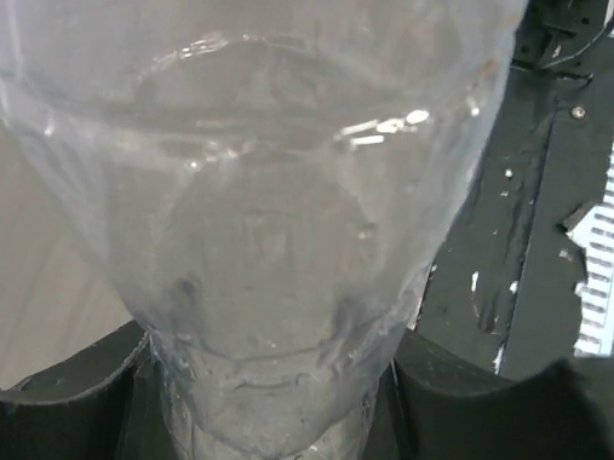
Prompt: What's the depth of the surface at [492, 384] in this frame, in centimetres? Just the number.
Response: 7.4

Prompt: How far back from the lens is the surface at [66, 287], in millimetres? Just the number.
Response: 334

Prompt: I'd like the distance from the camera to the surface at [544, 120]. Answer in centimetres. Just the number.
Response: 37.6

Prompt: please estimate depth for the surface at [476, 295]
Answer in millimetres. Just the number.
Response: 337

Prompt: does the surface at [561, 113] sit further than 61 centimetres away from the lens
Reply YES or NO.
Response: NO.

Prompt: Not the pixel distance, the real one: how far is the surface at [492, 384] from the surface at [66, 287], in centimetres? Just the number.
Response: 33.0

